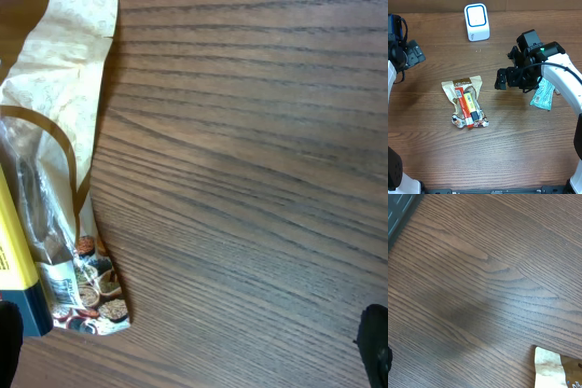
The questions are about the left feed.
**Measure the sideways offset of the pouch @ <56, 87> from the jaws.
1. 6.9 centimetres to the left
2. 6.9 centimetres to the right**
1.

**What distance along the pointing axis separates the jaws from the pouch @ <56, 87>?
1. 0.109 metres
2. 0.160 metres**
1.

